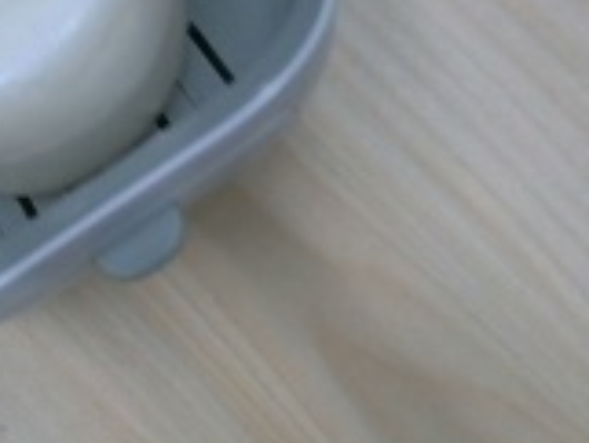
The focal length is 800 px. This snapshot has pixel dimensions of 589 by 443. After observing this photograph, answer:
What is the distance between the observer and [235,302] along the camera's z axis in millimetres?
207

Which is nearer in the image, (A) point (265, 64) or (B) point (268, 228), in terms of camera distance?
(A) point (265, 64)

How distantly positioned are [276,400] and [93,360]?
4.9cm

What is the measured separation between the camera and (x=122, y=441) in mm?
203

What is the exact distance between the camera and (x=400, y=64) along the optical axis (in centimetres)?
21.4

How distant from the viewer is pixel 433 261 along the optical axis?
0.21 metres

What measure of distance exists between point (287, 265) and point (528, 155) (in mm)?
69

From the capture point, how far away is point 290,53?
0.16 m

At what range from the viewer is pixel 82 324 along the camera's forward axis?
0.20 meters

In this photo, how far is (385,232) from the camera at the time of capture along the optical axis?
0.21m

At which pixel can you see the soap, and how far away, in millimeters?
(5,16), 145 millimeters

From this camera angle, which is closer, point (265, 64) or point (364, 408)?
point (265, 64)

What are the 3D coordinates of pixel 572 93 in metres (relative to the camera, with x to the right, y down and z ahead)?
(0.071, -0.033, 0.217)

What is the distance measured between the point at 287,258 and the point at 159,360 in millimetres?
43

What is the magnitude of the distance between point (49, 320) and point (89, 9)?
0.09 meters

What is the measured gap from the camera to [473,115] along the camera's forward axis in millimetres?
215

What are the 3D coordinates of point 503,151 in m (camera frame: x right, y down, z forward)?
(0.054, -0.018, 0.215)
